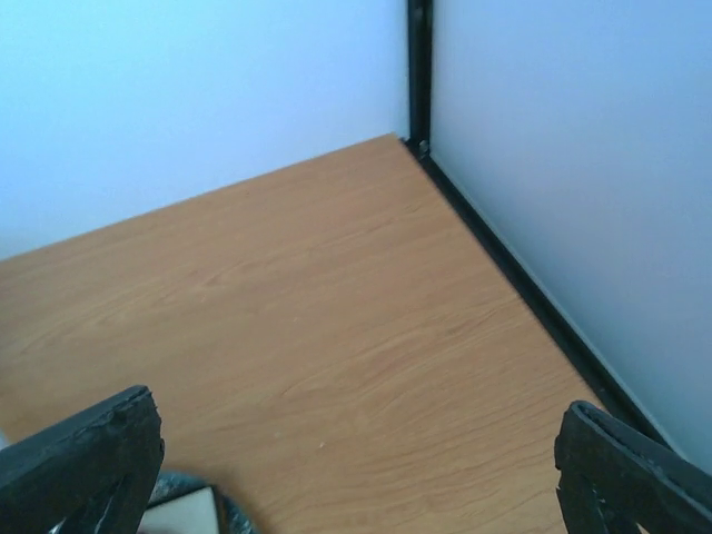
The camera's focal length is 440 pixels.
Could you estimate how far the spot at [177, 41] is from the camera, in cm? 53.6 centimeters.
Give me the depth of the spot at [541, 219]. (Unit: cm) 52.4 centimeters.
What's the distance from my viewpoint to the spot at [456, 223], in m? 0.595 meters.
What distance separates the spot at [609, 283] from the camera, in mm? 448 millimeters.
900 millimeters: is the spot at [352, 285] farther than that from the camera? Nope.
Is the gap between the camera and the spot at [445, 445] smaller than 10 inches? Nope.
